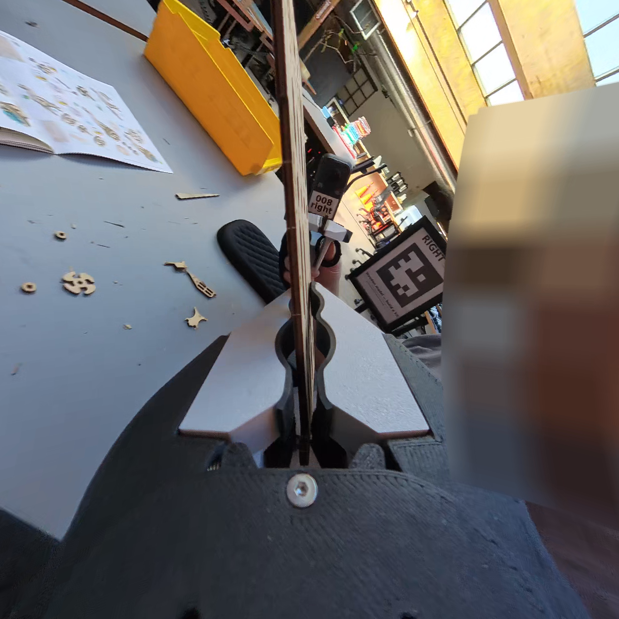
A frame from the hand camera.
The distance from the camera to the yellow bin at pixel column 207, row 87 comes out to 49 cm.
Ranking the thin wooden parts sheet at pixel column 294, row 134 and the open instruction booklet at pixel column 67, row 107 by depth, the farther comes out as the open instruction booklet.
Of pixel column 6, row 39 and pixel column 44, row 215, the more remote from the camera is pixel column 6, row 39.
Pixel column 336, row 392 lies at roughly 7 cm from the camera.
